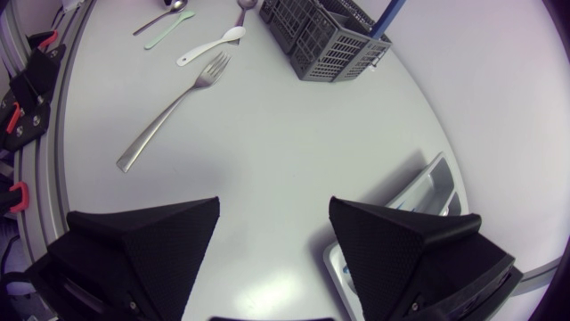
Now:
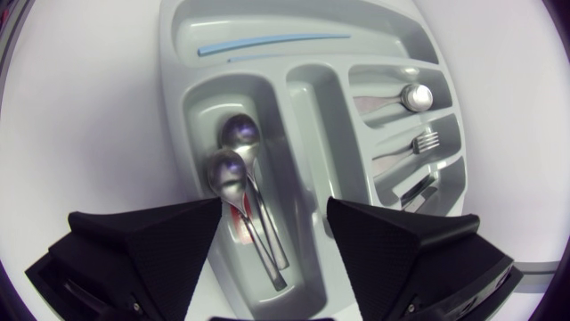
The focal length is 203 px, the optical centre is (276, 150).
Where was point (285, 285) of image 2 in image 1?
out of view
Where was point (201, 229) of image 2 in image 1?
on the gripper
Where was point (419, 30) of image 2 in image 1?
[442, 161]
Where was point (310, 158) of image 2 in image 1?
hidden
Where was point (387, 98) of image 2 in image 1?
hidden
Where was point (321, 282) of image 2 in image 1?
out of view
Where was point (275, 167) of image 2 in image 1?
hidden
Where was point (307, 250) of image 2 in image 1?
out of view
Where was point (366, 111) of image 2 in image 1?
hidden
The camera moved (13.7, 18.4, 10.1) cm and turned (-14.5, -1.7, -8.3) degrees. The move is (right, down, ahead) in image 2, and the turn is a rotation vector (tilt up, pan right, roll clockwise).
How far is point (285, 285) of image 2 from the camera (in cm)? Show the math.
In image 1: out of view, so can't triangulate
Depth ≈ 14.7 cm
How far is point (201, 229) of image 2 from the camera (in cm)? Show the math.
In image 1: it moves with the camera, so can't triangulate
Depth ≈ 8.2 cm
